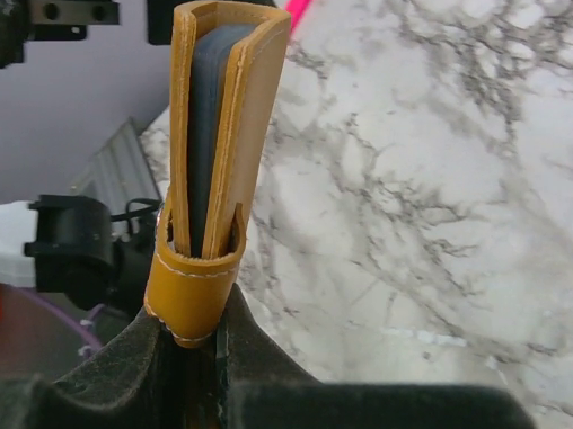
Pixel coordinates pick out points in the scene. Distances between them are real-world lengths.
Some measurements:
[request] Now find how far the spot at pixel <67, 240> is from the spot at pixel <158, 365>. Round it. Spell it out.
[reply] Thirty-five centimetres.
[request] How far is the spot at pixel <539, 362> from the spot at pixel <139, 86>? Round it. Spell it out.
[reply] Fifty-six centimetres.
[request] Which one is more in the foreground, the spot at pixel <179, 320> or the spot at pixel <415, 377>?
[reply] The spot at pixel <179, 320>.
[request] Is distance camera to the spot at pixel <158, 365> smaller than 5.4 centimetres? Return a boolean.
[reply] False
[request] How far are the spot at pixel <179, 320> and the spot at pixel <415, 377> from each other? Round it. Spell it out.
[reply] Twenty-seven centimetres.
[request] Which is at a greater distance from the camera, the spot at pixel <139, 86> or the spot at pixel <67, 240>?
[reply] The spot at pixel <139, 86>.
